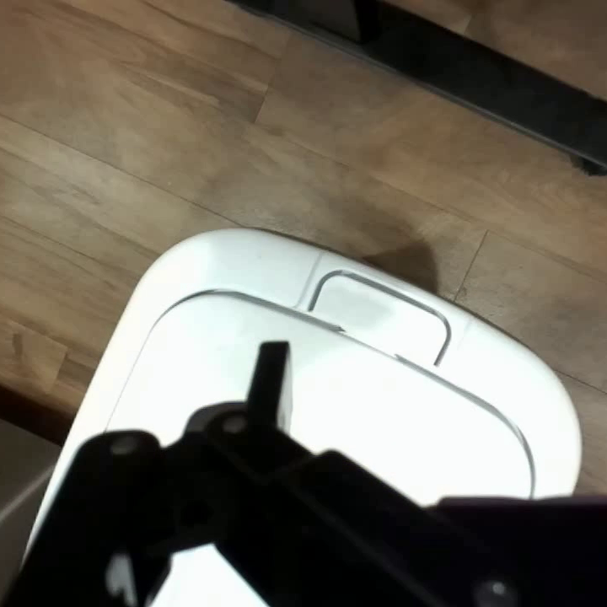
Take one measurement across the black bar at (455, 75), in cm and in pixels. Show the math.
Physical span ≈ 8.0 cm
Edge pixels: (446, 97), (471, 41)
Span in the image = sqrt((471 - 446)^2 + (97 - 41)^2) = 61 px
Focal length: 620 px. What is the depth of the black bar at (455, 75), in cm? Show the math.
Distance from the camera = focal length * physical span / span in the image = 620 * 8.0 / 61 = 81.3 cm
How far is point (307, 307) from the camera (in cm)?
38.3
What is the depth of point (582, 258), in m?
0.936
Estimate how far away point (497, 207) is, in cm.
94.3
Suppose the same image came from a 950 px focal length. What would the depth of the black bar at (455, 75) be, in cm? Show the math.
Distance from the camera = focal length * physical span / span in the image = 950 * 8.0 / 61 = 124.6 cm
